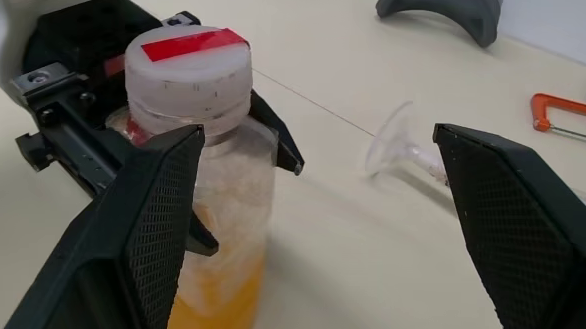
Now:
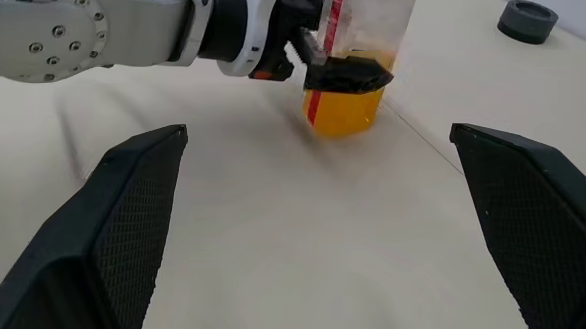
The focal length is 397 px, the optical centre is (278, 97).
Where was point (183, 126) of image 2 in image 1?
on the gripper
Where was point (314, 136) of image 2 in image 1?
hidden
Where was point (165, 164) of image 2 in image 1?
on the gripper
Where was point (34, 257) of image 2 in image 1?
on the gripper
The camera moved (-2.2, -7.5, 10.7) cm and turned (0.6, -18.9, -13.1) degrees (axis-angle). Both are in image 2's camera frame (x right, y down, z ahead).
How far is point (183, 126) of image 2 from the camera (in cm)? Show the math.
Match in image 1: it moves with the camera, so can't triangulate
Depth by eye ~ 10.1 cm
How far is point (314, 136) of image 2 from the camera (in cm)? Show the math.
Match in image 1: hidden, so can't triangulate
Depth by eye ~ 32.7 cm
